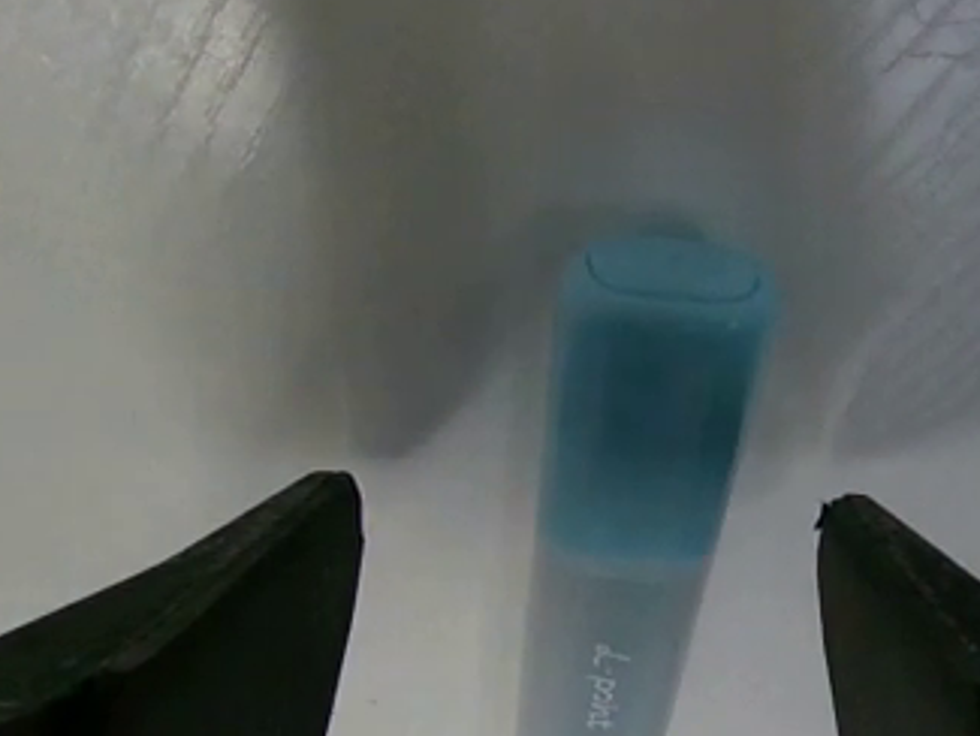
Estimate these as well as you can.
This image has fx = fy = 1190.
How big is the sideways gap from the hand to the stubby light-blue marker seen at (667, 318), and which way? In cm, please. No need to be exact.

right by 1

